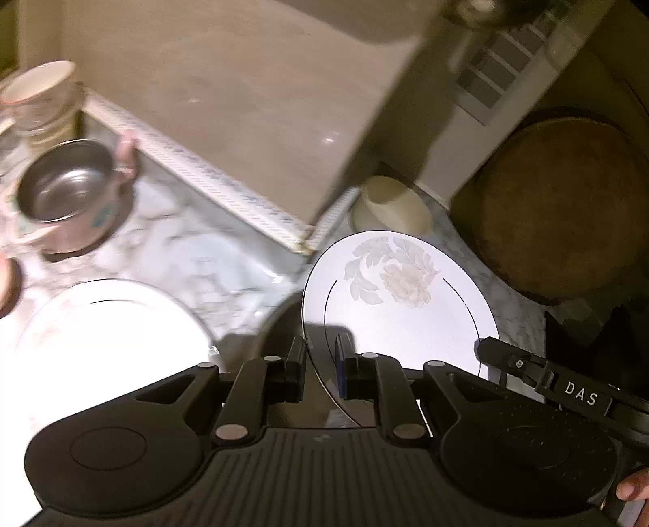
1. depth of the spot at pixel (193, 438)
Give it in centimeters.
Its depth is about 5.4 cm.
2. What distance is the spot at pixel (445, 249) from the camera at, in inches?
19.4 in.
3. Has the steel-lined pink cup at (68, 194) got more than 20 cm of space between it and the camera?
yes
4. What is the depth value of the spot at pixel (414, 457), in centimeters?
The spot at pixel (414, 457) sits about 5.1 cm away.
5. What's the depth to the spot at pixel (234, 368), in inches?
It's roughly 10.6 in from the lens.
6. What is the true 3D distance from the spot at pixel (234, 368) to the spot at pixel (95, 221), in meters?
Close to 0.202 m.
